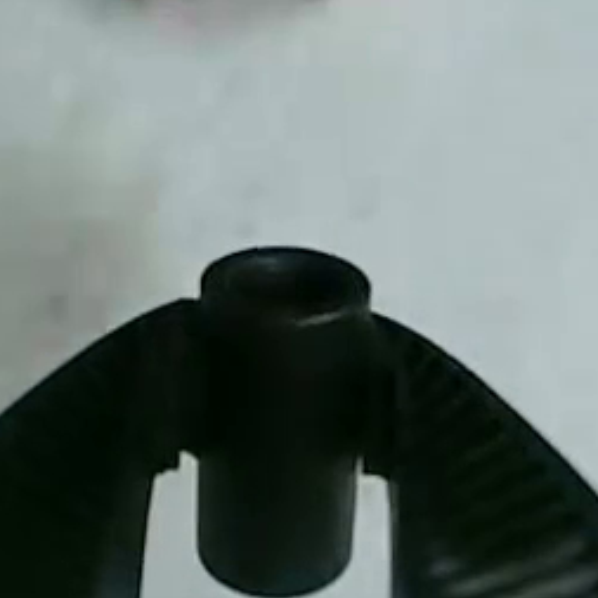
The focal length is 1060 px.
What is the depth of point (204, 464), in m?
0.134
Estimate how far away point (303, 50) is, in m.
0.243
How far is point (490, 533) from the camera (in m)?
0.093
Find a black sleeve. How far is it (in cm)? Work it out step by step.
Location: (280, 495)
Edges: (290, 597), (300, 252)
Span in pixels = sqrt((300 - 290)**2 + (597 - 252)**2) = 345 px
Actual span ~ 4.4 cm
Depth = focal length * actual span / span in pixels = 1060 * 4.4 / 345 = 13.5 cm
